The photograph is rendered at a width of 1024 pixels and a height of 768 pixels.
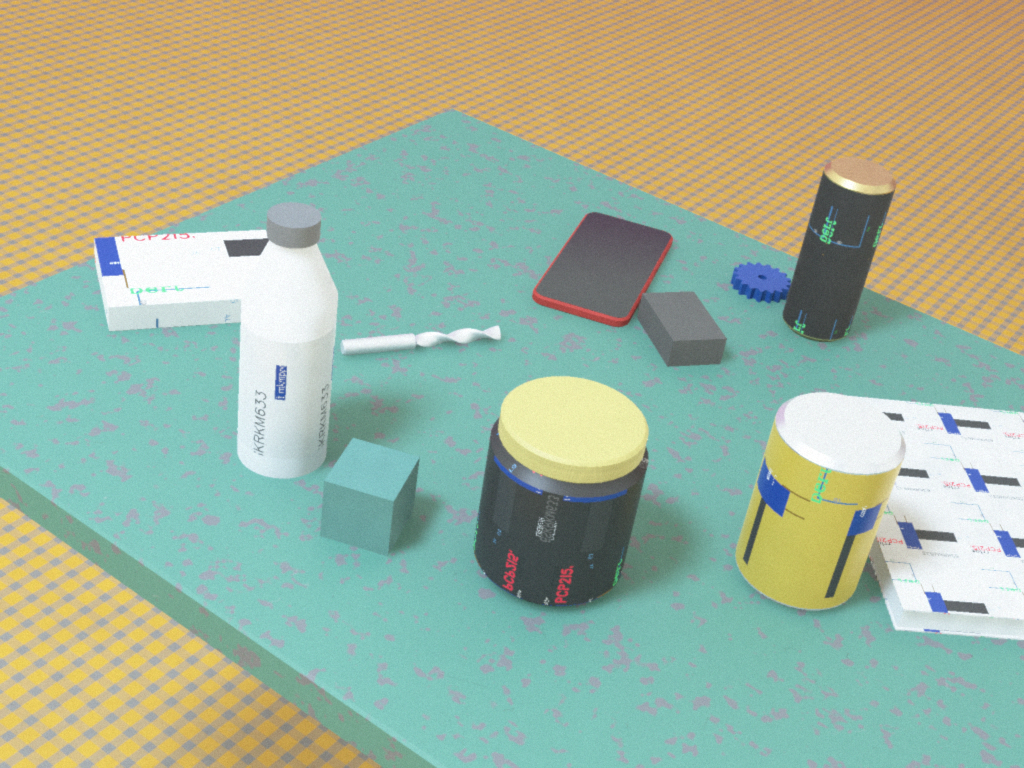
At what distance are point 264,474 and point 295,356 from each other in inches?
3.55

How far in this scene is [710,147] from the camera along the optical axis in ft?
9.410

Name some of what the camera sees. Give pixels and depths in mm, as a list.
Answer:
- jar [561, 490]: 741 mm
- box [175, 277]: 986 mm

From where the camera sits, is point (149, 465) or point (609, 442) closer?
point (609, 442)

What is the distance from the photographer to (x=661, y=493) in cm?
89.2

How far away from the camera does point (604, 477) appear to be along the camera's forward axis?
2.434 feet

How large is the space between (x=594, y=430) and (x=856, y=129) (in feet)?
8.099

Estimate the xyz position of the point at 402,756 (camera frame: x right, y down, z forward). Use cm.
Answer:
(-5.5, 18.8, 70.5)

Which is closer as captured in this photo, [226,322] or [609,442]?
[609,442]

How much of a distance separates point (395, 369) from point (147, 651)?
732mm

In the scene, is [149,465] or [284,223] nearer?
[284,223]

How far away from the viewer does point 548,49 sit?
319.5cm

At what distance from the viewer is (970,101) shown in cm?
328.5

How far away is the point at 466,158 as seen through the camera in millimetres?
1253

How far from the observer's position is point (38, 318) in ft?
3.145

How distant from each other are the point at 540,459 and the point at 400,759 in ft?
0.554

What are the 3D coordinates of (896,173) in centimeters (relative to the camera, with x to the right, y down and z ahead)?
(79.3, -43.4, 288.7)

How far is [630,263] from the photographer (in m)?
1.118
